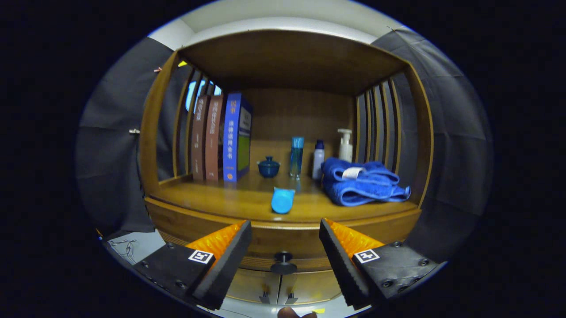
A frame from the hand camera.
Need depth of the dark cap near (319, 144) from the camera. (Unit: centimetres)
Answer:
The camera is 39.6 cm from the dark cap near (319, 144).
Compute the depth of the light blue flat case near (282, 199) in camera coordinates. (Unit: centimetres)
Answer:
About 19.0 cm from the camera.
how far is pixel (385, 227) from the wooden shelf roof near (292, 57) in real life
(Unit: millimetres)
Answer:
Close to 429 mm.
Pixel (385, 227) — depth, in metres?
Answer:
That's 0.161 m.
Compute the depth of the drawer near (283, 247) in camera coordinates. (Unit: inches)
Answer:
Roughly 6.1 in from the viewpoint.
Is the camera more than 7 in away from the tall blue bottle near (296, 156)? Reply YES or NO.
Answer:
YES
